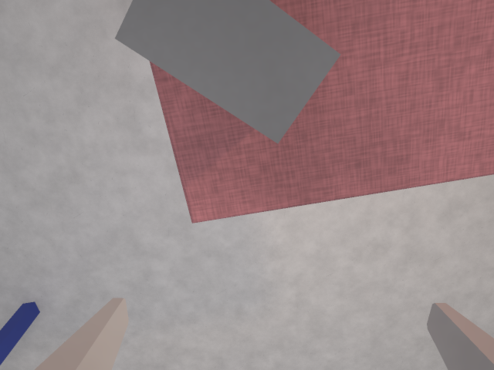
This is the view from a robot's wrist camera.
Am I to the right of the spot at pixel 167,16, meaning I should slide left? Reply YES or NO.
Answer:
YES
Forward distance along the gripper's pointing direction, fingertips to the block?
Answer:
Roughly 5.0 centimeters.
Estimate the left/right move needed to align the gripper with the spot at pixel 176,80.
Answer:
4.9 centimeters to the left, approximately.
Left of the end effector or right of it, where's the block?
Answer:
Left.
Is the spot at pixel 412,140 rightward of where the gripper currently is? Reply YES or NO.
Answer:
YES
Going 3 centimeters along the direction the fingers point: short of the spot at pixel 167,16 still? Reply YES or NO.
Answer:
YES
